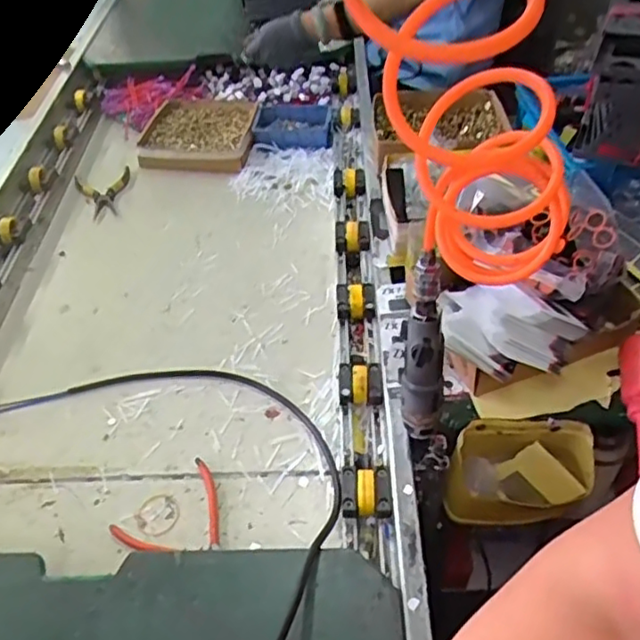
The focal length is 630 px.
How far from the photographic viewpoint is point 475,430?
2.233 feet

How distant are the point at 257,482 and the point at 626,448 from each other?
0.523 m

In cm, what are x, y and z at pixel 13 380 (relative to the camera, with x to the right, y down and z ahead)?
(-41.7, 8.2, 85.6)

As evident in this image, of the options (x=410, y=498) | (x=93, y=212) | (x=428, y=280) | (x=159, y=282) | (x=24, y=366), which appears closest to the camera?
(x=428, y=280)

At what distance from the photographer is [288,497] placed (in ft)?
2.352

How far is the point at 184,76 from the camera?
133.2 centimetres

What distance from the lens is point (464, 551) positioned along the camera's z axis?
1192 millimetres

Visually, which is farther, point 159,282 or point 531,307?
point 159,282

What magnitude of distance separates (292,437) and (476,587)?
0.657 meters

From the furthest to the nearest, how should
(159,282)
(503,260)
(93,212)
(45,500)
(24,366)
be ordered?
(93,212) → (159,282) → (24,366) → (45,500) → (503,260)

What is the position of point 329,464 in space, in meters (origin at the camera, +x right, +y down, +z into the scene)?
(0.011, 0.168, 0.730)

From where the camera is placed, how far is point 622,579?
0.286m

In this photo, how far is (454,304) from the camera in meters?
0.710

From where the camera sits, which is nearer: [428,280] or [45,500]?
[428,280]

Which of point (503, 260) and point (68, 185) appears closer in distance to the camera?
point (503, 260)

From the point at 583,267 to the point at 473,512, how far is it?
298mm

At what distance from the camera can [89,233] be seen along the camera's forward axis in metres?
1.078

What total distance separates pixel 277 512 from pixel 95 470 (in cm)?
23.0

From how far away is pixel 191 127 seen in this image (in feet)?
4.084

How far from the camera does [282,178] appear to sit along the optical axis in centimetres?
115.5

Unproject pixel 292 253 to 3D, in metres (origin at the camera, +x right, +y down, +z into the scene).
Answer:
(-0.044, -0.107, 1.016)

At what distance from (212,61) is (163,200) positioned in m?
0.433

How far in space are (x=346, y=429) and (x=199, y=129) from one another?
751 mm
